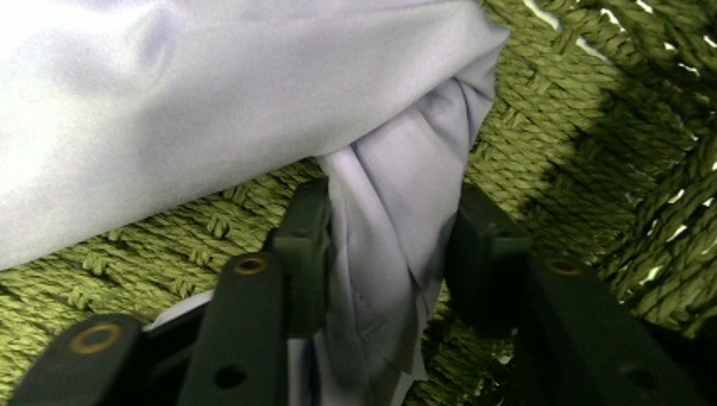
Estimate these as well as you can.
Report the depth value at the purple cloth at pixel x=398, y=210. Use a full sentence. From where the picture was taken, the purple cloth at pixel x=398, y=210 is about 8 cm away.
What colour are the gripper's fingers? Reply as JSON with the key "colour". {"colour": "black"}
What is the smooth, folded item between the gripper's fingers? a piece of cloth
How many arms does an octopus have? eight
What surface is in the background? a woven green surface
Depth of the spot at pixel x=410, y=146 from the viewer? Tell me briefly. The depth of the spot at pixel x=410, y=146 is 7 cm.
